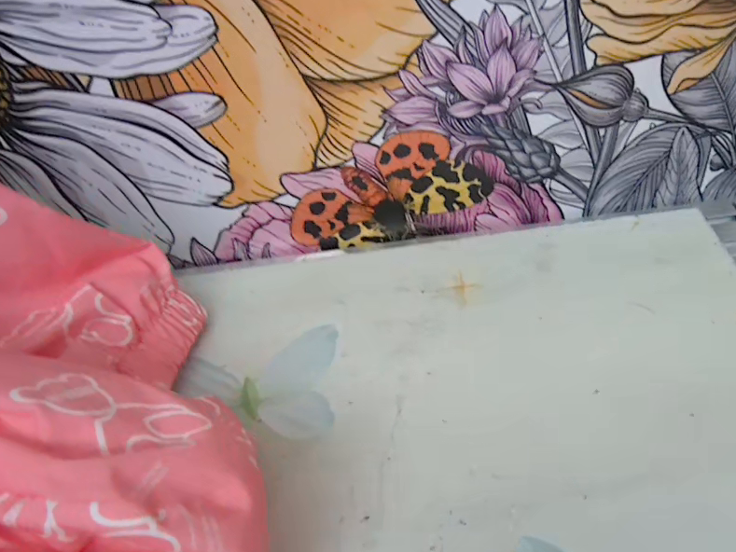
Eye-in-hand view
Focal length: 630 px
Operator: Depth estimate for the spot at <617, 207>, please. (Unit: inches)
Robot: 19.6
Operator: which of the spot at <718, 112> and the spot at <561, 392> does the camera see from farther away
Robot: spot at <718, 112>
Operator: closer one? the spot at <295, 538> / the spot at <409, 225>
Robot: spot at <295, 538>
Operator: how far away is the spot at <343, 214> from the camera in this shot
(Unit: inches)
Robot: 19.7
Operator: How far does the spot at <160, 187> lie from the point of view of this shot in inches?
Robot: 19.1
